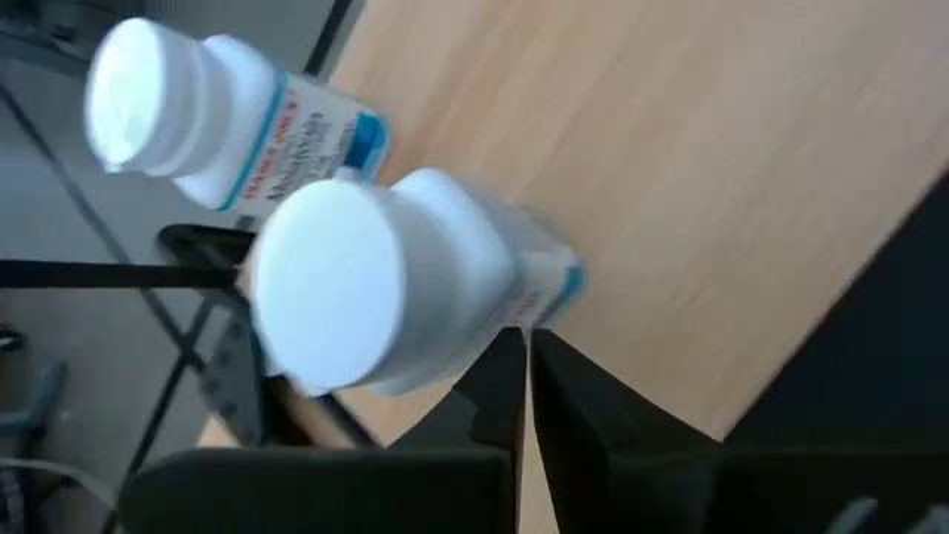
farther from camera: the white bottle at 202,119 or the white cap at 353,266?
white bottle

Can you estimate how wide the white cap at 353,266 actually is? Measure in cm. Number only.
4.1

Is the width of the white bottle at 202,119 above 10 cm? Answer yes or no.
No.

